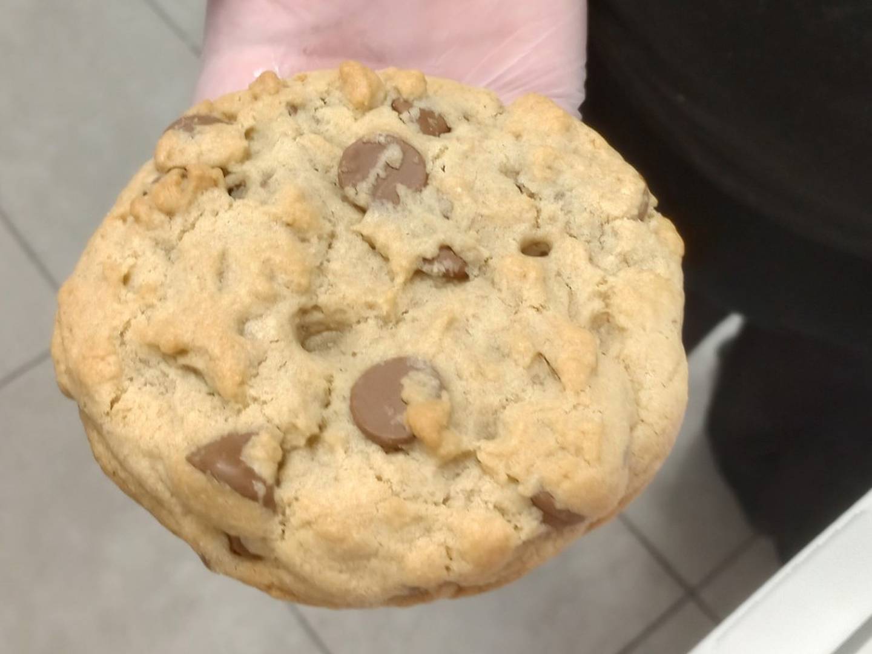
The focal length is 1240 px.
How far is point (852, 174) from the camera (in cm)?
25.1
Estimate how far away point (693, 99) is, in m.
0.26
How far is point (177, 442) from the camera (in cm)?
19.7
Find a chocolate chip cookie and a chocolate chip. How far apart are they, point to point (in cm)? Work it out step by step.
Chocolate chip cookie: pixel (379, 336), depth: about 20.3 cm
Chocolate chip: pixel (384, 401), depth: about 19.6 cm
Offset in the image plane: about 1.0 cm
Depth offset = 20.3 - 19.6 = 0.7 cm
Straight-line distance = sqrt(offset in the image plane^2 + depth offset^2) = sqrt(1.0^2 + 0.7^2) = 1.2 cm
